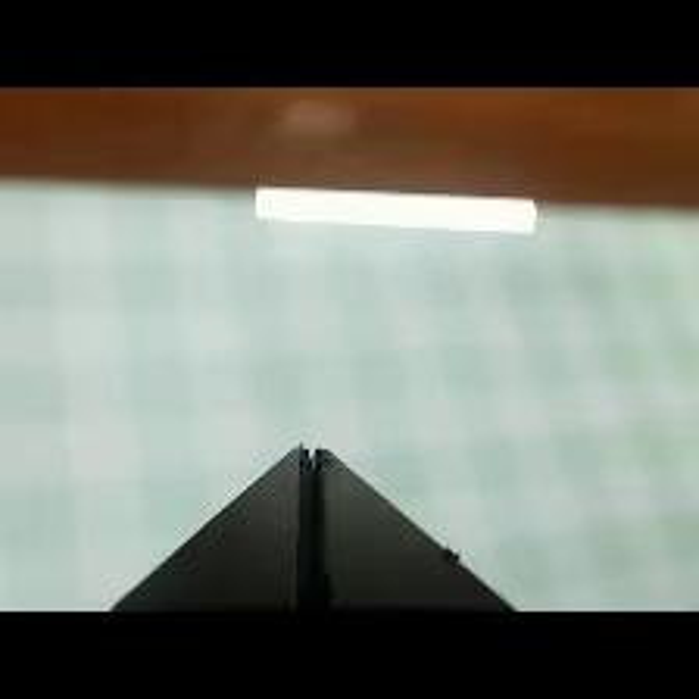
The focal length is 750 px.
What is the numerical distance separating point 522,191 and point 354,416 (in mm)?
262

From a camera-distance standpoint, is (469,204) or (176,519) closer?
(176,519)

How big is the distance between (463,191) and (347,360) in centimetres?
19.0

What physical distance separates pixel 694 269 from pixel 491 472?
31.3 cm

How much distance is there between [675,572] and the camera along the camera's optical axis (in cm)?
54.8

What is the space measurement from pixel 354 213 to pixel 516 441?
0.209m

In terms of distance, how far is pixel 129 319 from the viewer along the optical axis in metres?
0.475

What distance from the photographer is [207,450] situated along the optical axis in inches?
18.07

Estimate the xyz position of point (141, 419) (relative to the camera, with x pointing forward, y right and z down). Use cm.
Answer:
(45.2, -11.1, 3.5)

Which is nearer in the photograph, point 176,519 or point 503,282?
point 176,519

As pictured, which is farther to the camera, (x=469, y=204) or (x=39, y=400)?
(x=469, y=204)

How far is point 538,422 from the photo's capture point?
0.557 m

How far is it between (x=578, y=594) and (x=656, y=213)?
0.367 m

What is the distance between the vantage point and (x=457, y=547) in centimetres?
49.5

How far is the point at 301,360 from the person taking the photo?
0.507 metres

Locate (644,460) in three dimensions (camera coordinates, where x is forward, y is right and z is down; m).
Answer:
(0.579, 0.246, 0.076)

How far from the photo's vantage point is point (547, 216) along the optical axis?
644mm

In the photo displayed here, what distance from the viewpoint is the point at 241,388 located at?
0.484m

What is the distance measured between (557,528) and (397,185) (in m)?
0.282

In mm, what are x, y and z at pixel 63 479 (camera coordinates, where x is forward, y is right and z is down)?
(423, -148, 66)

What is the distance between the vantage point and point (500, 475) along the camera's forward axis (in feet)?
1.727
